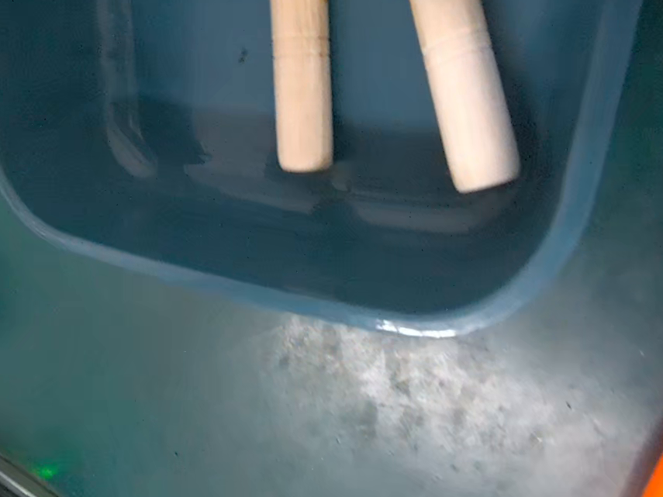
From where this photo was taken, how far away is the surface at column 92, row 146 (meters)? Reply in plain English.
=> Seen from the camera, the surface at column 92, row 146 lies at a depth of 0.257 m.
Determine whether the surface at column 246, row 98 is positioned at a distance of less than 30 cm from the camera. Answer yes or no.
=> Yes.
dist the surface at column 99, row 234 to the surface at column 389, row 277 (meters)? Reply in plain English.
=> Straight-line distance, the surface at column 99, row 234 to the surface at column 389, row 277: 0.121 m.
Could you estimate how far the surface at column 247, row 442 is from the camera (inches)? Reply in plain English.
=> In this image, the depth of the surface at column 247, row 442 is roughly 11.5 in.
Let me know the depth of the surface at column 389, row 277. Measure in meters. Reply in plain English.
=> The camera sees the surface at column 389, row 277 at a depth of 0.194 m.
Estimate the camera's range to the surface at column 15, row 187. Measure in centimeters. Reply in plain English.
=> The surface at column 15, row 187 has a depth from the camera of 21.5 cm.
